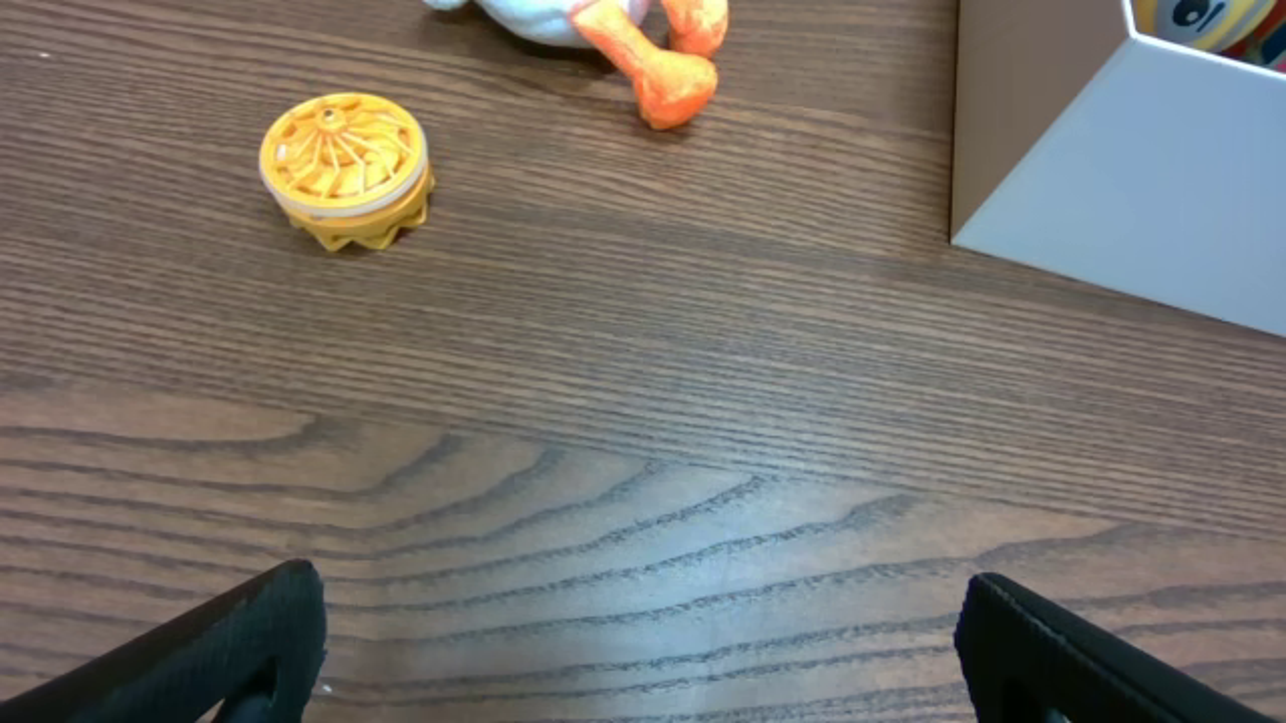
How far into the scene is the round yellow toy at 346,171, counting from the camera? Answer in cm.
About 20.2 centimetres.
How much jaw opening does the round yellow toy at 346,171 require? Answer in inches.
About 2.0 inches.
